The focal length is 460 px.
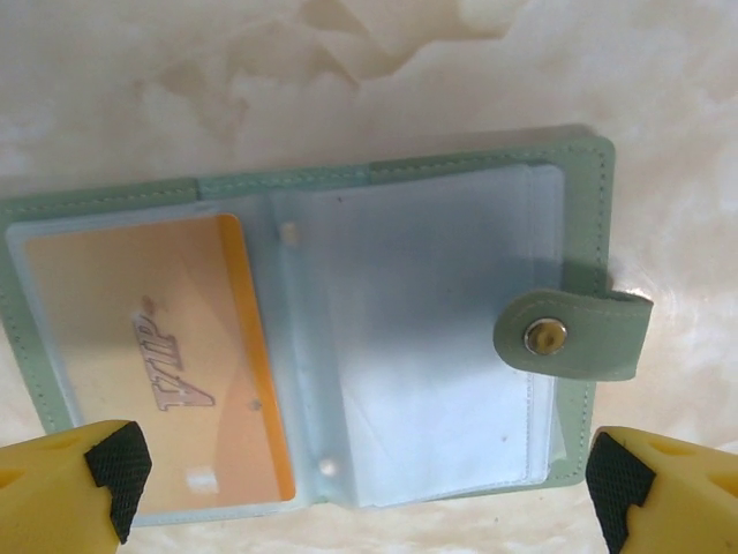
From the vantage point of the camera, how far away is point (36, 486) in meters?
0.065

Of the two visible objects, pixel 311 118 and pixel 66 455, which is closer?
pixel 66 455

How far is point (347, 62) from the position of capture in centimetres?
10.5

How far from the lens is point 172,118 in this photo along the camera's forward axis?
0.109 m

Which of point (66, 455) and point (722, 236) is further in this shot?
point (722, 236)

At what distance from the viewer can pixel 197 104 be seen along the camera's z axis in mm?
108

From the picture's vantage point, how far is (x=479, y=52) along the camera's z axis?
0.340 feet

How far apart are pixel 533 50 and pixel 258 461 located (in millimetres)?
136

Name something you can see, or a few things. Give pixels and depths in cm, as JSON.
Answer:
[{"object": "orange-yellow card", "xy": [151, 347], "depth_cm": 12.9}, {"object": "card holder", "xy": [438, 335], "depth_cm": 12.7}]

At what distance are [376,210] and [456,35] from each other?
44 mm

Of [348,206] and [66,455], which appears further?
[348,206]

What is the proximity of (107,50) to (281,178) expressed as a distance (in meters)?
0.049

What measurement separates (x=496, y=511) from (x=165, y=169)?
0.473 ft

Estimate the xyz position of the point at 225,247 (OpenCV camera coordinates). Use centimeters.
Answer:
(-3.6, -0.9, 11.9)

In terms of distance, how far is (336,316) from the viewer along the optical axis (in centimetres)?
12.6

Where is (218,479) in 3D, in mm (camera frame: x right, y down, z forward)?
(-46, 64, 144)

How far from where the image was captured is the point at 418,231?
117 mm

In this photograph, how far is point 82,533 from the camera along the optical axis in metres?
0.075
